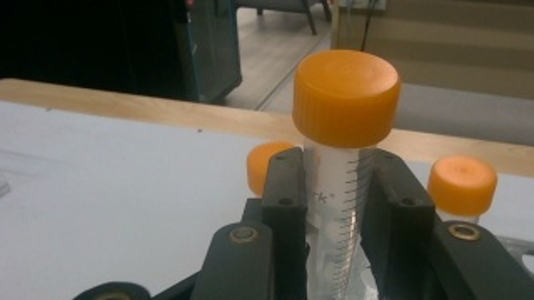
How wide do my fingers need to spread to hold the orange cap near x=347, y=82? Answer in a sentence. Edge to edge, the orange cap near x=347, y=82 spans 1.9 cm.
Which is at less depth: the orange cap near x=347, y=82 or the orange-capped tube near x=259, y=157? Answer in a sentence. In the depth comparison of the orange cap near x=347, y=82 and the orange-capped tube near x=259, y=157, the closer one is the orange cap.
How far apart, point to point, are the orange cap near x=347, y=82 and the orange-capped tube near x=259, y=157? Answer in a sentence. The real-world distance between the orange cap near x=347, y=82 and the orange-capped tube near x=259, y=157 is approximately 6.5 cm.
